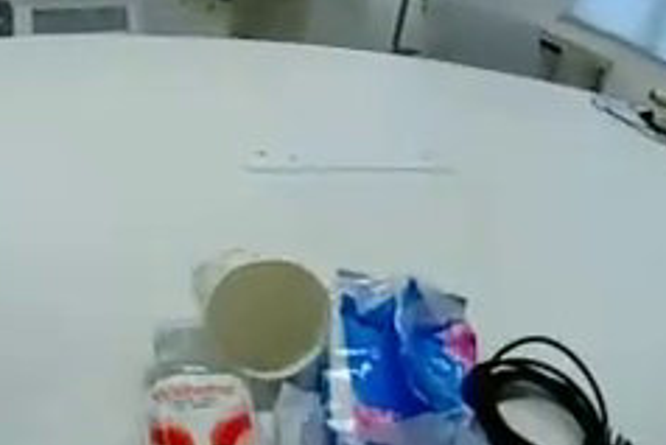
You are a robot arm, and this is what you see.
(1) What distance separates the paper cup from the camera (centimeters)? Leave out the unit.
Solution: 31.6
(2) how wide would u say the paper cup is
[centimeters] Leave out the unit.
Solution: 7.1
